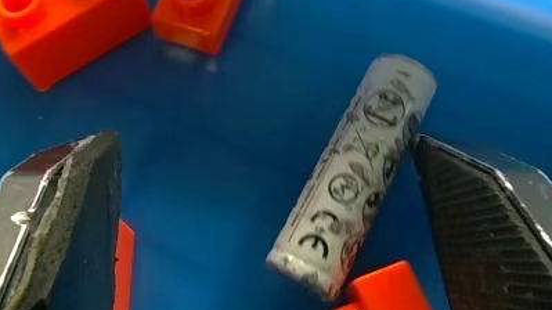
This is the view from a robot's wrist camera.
the silver battery near (352, 175) tip-to-tip length: 47 millimeters
breadth of the silver battery near (352, 175): 13 millimeters
the silver battery near (352, 175) z distance from camera: 101 millimeters
